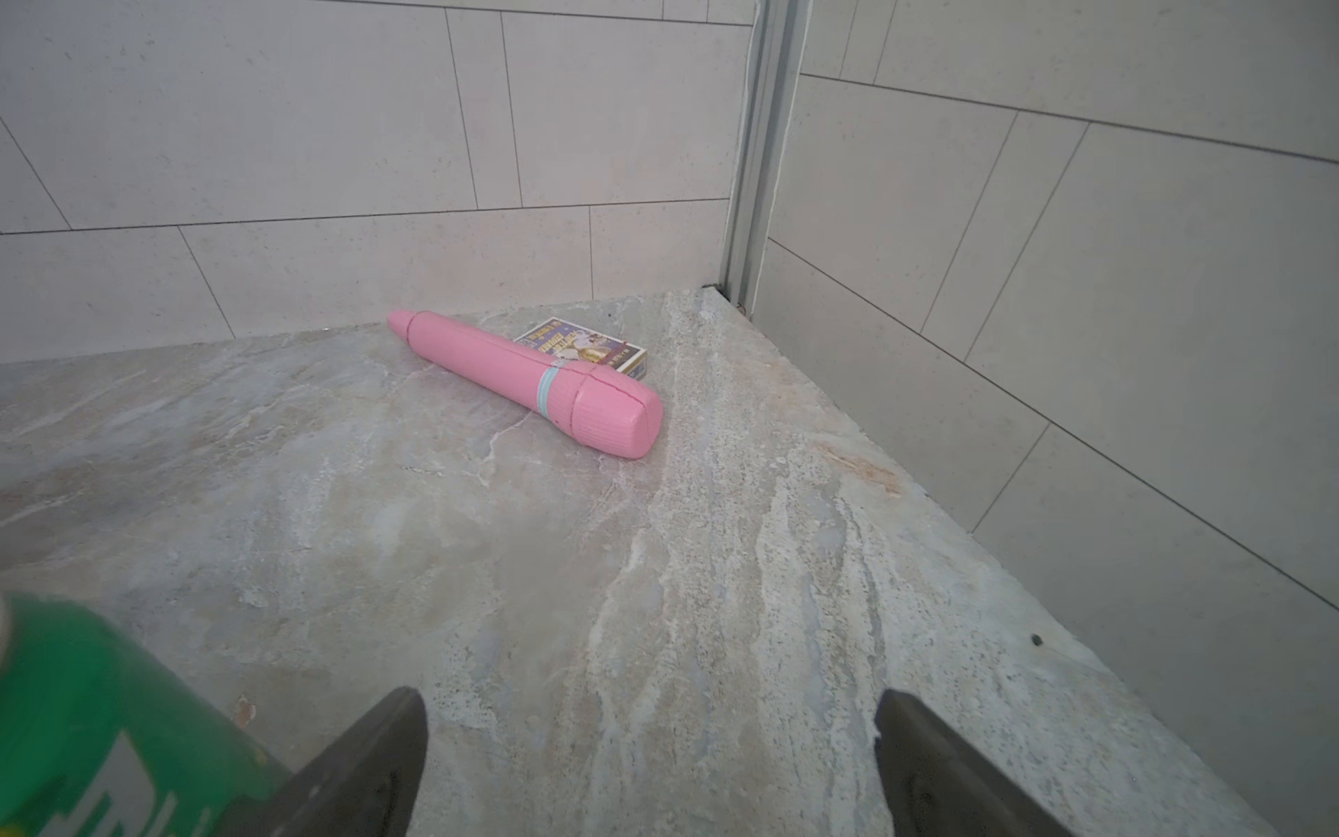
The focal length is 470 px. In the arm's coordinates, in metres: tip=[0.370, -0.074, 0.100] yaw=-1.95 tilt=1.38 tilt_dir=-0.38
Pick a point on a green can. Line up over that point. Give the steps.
Green can: pixel (95, 724)
Going straight down, the gripper lands: below the picture
Error right in the picture: about -0.098 m
Error up in the picture: about -0.008 m, ignoring height (the point only appears above the landing spot because of the viewpoint)
Picture right, in the arm's axes = (cos(yaw), sin(yaw)) = (cos(-1.95), sin(-1.95)) = (-0.370, -0.929)
Picture up, in the arm's axes = (-sin(yaw), cos(yaw)) = (0.929, -0.370)
Move = error right * picture right + error up * picture up = -0.098 * (-0.370, -0.929) + (-0.008) * (0.929, -0.370) = (0.029, 0.094) m
Target = tip + move = (0.370, -0.074) + (0.029, 0.094) = (0.399, 0.020) m
Length of the move = sqrt(0.029^2 + 0.094^2) = 0.098 m
Lined up to begin with (within 0.02 m)? 0.098 >= 0.02, so no
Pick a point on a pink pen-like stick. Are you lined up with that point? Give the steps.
Pink pen-like stick: pixel (535, 377)
Going straight down, the gripper lands: below the picture
Error right in the picture: about -0.070 m
Error up in the picture: about 0.202 m
Picture right, in the arm's axes = (cos(yaw), sin(yaw)) = (cos(-1.95), sin(-1.95)) = (-0.370, -0.929)
Picture up, in the arm's axes = (-sin(yaw), cos(yaw)) = (0.929, -0.370)
Move = error right * picture right + error up * picture up = -0.070 * (-0.370, -0.929) + 0.202 * (0.929, -0.370) = (0.214, -0.010) m
Target = tip + move = (0.370, -0.074) + (0.214, -0.010) = (0.584, -0.084) m
Length of the move = sqrt(0.214^2 + (-0.010)^2) = 0.214 m
Lined up (within 0.02 m)? 0.214 >= 0.02, so no
